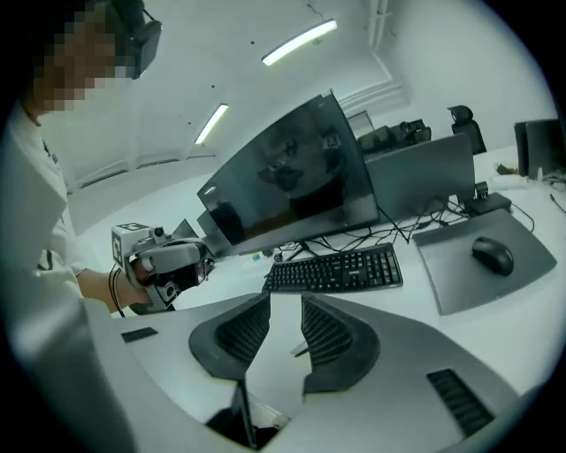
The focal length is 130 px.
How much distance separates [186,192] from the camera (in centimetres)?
313.0

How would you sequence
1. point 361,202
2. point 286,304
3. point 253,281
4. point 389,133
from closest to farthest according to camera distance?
point 361,202 → point 286,304 → point 253,281 → point 389,133

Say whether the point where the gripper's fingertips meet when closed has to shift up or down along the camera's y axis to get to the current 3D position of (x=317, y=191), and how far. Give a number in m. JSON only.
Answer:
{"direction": "up", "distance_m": 0.149}

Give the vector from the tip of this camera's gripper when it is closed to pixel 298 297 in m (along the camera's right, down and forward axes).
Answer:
(0.048, 0.163, 0.268)

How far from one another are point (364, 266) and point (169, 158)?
4841 millimetres

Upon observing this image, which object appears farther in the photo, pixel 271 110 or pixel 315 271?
pixel 271 110

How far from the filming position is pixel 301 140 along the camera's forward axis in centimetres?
29.5

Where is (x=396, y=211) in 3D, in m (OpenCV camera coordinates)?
(0.395, -0.055, 0.389)

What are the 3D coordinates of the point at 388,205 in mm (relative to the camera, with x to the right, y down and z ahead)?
(363, -73, 395)

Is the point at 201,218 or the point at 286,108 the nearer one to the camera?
the point at 201,218

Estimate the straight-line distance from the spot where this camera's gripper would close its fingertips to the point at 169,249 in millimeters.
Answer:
161

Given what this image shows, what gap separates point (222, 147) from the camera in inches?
150.72

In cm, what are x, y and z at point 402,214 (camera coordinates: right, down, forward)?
(42.0, -4.3, 38.3)

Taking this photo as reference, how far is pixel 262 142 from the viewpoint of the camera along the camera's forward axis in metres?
0.330

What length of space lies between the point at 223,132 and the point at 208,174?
4.632 ft

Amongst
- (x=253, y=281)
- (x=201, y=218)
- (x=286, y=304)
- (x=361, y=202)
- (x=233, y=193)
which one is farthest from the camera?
(x=201, y=218)

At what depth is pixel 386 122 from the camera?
6.911 ft

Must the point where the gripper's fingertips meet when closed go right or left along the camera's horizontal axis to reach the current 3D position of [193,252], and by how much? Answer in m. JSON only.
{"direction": "left", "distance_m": 0.121}

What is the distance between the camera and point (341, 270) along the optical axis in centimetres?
35.6

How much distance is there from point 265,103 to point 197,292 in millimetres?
4089

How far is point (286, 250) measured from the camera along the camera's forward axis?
2.149ft

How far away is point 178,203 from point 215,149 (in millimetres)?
2352

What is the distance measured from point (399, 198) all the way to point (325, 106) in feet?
1.198

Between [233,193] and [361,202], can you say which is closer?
[361,202]

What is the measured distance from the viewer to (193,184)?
3.336 m

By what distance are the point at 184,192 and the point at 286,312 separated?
4065mm

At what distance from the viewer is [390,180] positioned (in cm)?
35.0
